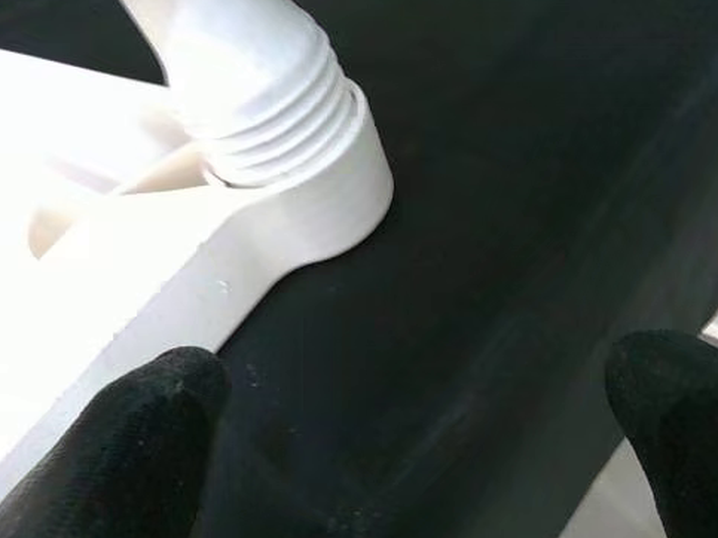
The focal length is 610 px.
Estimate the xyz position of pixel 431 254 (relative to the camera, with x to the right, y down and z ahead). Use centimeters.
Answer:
(2.5, -0.4, 20.7)

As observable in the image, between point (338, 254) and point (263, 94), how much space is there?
0.065m

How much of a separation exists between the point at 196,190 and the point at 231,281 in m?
0.030

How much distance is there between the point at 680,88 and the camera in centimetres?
21.9

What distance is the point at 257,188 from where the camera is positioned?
7.22 inches

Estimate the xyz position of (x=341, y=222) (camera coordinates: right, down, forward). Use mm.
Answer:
(-6, -15, 204)

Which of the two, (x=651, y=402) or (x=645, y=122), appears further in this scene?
(x=645, y=122)

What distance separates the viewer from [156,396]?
0.079m

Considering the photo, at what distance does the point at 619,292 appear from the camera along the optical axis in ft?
0.665

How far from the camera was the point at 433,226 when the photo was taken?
0.700 feet

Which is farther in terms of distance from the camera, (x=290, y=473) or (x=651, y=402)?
(x=290, y=473)

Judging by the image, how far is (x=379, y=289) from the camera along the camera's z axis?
204 millimetres

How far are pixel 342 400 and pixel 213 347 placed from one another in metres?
0.050

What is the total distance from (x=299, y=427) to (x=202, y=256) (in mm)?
60

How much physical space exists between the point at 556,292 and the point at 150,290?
0.124 meters

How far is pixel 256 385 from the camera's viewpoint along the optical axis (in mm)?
196

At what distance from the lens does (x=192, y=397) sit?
85mm

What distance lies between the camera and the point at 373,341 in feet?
0.635

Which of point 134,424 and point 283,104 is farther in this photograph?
point 283,104

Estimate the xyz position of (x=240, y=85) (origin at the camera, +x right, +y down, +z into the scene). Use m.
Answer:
(-0.032, -0.050, 0.170)

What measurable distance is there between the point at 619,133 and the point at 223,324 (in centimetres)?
15.2
